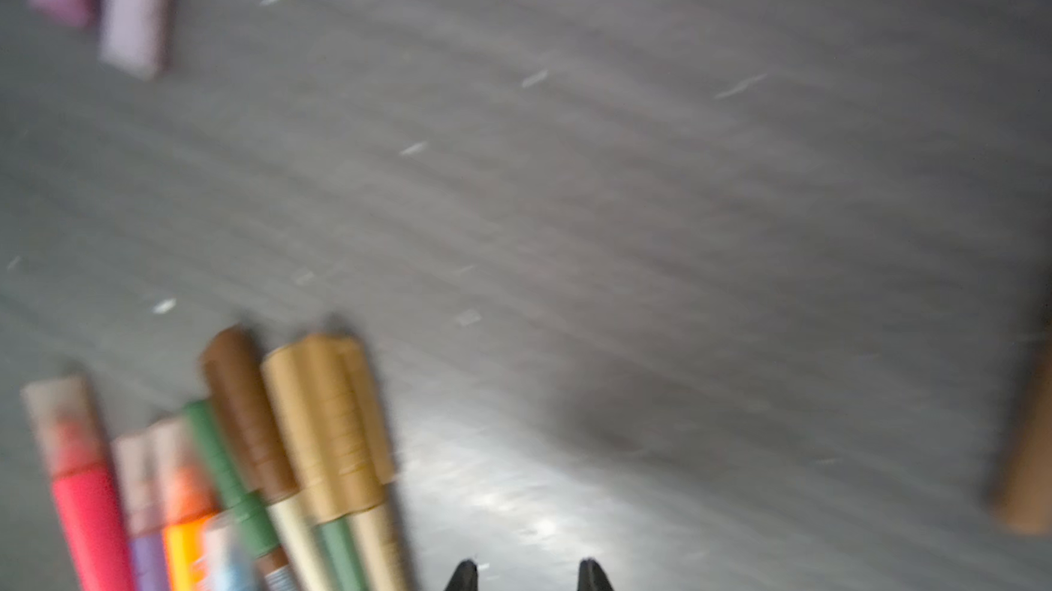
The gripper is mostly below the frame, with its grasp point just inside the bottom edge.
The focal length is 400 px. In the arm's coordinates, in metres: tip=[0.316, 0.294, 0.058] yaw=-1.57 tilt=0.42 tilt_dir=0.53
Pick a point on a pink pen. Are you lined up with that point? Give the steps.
Pink pen: at (59, 402)
Spot straight below the gripper: (555, 495)
Offset right in the image ≈ -0.192 m
Offset up in the image ≈ 0.024 m
Image right, in the arm's axes = (cos(yaw), sin(yaw)) = (cos(-1.57), sin(-1.57)) = (0.001, -1.000)
Image up, in the arm's axes = (-sin(yaw), cos(yaw)) = (1.000, 0.001)
Move = offset right × image right + offset up × image up = -0.192 × (0.001, -1.000) + 0.024 × (1.000, 0.001) = (0.024, 0.192) m
Target = tip + move = (0.316, 0.294) + (0.024, 0.192) = (0.340, 0.486) m
Distance to move = √(0.024² + 0.192²) = 0.193 m
Lined up (within 0.02 m)? 0.193 ≥ 0.02, so no
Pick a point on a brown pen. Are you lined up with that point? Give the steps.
Brown pen: at (230, 367)
Spot straight below the gripper: (555, 495)
Offset right in the image ≈ -0.110 m
Offset up in the image ≈ 0.039 m
Image right, in the arm's axes = (cos(yaw), sin(yaw)) = (cos(-1.57), sin(-1.57)) = (0.001, -1.000)
Image up, in the arm's axes = (-sin(yaw), cos(yaw)) = (1.000, 0.001)
Move = offset right × image right + offset up × image up = -0.110 × (0.001, -1.000) + 0.039 × (1.000, 0.001) = (0.039, 0.110) m
Target = tip + move = (0.316, 0.294) + (0.039, 0.110) = (0.355, 0.404) m
Distance to move = √(0.039² + 0.110²) = 0.117 m
Lined up (within 0.02 m)? 0.117 ≥ 0.02, so no
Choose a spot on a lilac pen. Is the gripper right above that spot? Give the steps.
Lilac pen: at (130, 447)
Spot straight below the gripper: (555, 495)
Offset right in the image ≈ -0.157 m
Offset up in the image ≈ 0.010 m
Image right, in the arm's axes = (cos(yaw), sin(yaw)) = (cos(-1.57), sin(-1.57)) = (0.001, -1.000)
Image up, in the arm's axes = (-sin(yaw), cos(yaw)) = (1.000, 0.001)
Move = offset right × image right + offset up × image up = -0.157 × (0.001, -1.000) + 0.010 × (1.000, 0.001) = (0.010, 0.157) m
Target = tip + move = (0.316, 0.294) + (0.010, 0.157) = (0.326, 0.451) m
Distance to move = √(0.010² + 0.157²) = 0.157 m
Lined up (within 0.02 m)? 0.157 ≥ 0.02, so no
